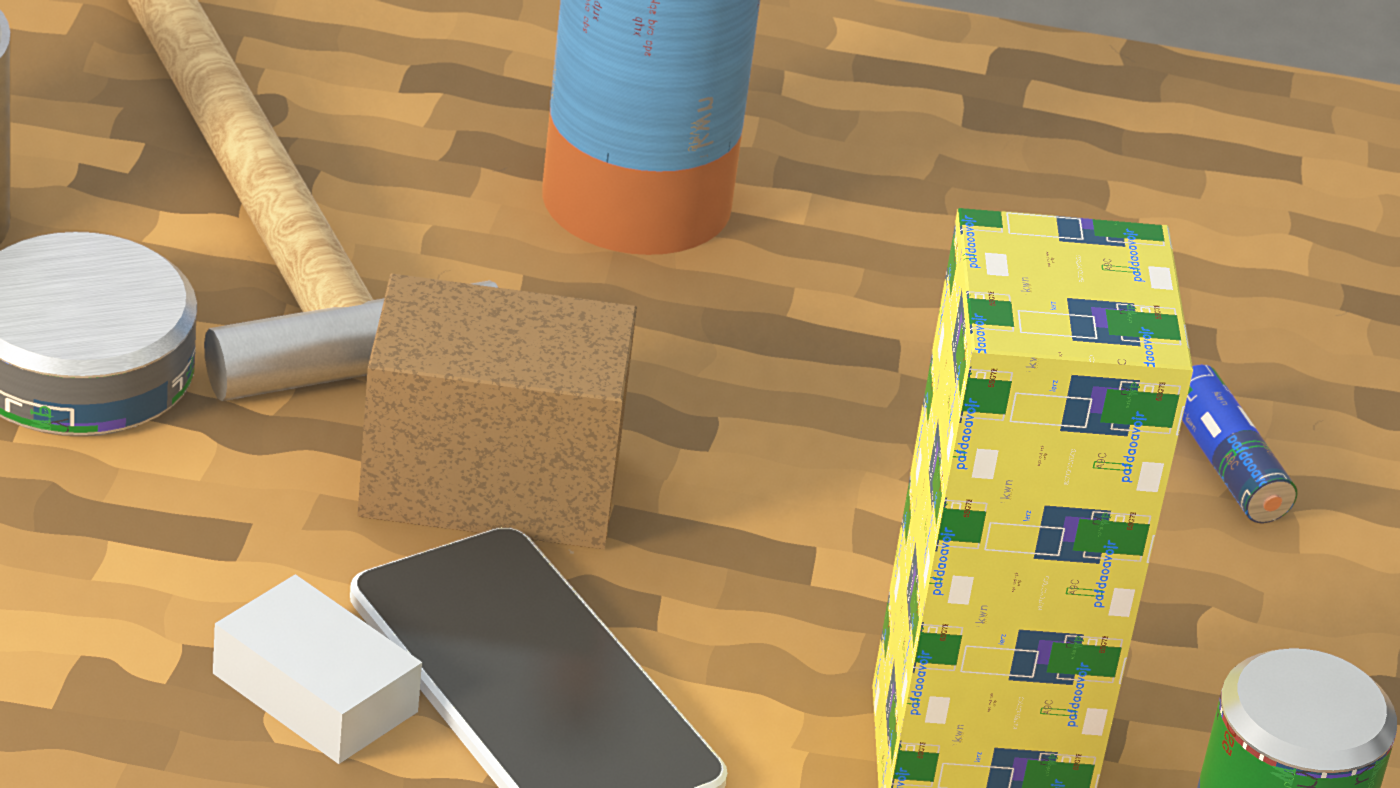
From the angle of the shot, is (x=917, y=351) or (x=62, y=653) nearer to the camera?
(x=62, y=653)

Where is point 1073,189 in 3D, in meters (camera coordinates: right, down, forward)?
(0.152, -0.083, 1.626)

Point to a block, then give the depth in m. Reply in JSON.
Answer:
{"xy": [317, 668], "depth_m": 1.317}

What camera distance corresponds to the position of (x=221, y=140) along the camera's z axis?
1.556m

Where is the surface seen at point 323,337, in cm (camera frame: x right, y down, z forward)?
(-13.8, -2.1, 145.6)

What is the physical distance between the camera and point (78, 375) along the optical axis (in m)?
1.412

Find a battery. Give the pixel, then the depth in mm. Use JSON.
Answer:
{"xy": [1236, 448], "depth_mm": 1469}

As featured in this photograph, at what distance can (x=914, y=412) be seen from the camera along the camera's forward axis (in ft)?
4.912

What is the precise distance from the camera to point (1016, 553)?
1.238m

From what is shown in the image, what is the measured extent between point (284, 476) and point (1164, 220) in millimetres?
398

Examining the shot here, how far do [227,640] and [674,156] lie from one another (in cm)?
30.5

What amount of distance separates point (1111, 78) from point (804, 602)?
0.383 metres

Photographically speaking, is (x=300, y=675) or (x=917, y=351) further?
(x=917, y=351)

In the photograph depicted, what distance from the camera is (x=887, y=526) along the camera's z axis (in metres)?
1.442

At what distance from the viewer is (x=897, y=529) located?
1.442m

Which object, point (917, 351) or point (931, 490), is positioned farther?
point (917, 351)

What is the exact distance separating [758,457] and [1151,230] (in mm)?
259

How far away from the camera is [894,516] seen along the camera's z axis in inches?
56.98

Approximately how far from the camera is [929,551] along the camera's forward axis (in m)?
1.251
